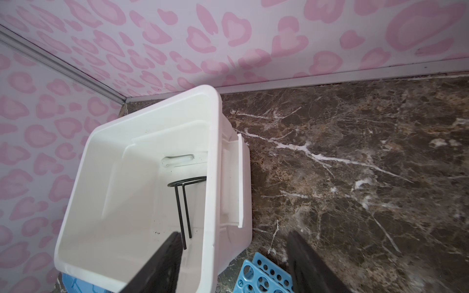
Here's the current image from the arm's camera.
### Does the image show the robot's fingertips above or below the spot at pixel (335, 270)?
The robot's fingertips appear above the spot at pixel (335, 270) in the image.

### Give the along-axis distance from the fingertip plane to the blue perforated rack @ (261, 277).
About 6.7 centimetres, forward only.

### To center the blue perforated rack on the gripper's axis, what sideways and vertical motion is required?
Move 4.2 centimetres right and 17.0 centimetres down to align with the blue perforated rack.

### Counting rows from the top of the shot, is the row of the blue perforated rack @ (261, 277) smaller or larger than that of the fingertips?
The row number is larger for the blue perforated rack @ (261, 277).

